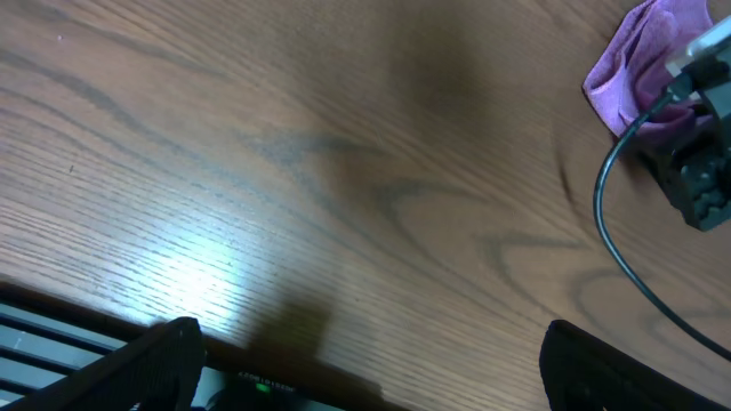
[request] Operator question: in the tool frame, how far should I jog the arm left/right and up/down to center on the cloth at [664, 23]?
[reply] right: 11.3 inches; up: 2.9 inches
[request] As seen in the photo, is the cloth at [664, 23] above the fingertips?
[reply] yes
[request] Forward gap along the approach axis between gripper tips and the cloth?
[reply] 12.9 inches
